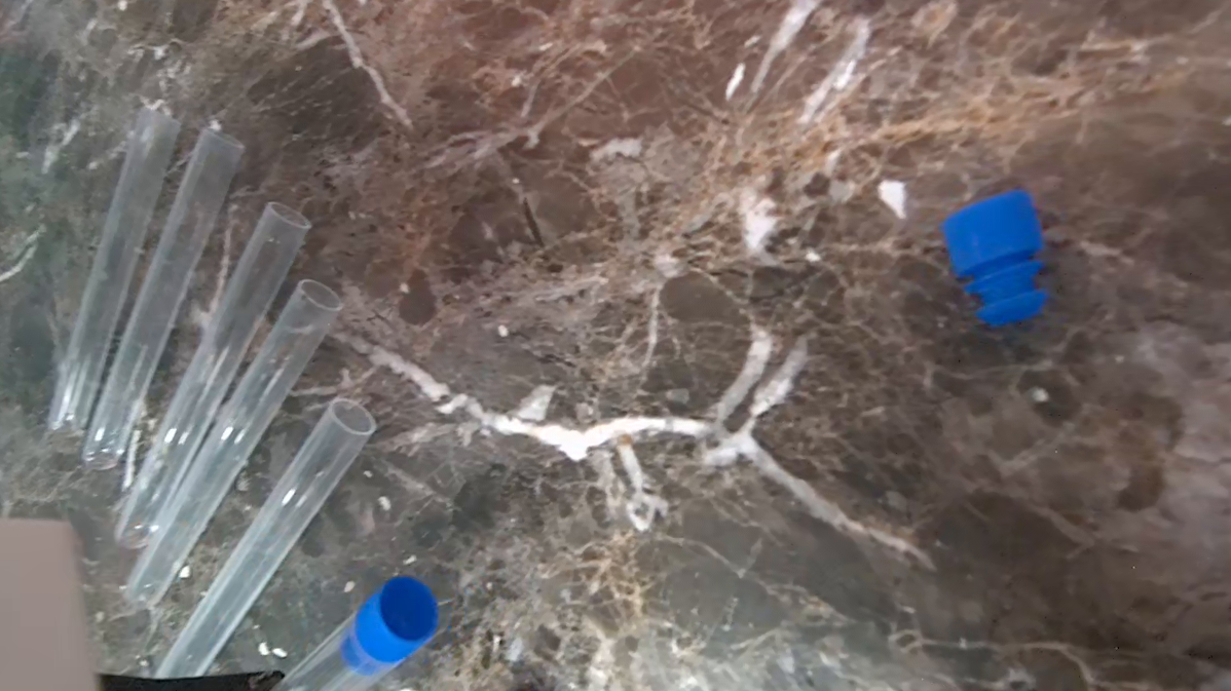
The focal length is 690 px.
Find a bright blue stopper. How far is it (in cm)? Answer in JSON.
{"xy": [991, 233], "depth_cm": 12.4}
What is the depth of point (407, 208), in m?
0.228
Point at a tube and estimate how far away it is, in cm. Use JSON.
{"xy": [217, 156], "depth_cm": 28.3}
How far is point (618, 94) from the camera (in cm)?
18.8
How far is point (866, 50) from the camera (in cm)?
15.4
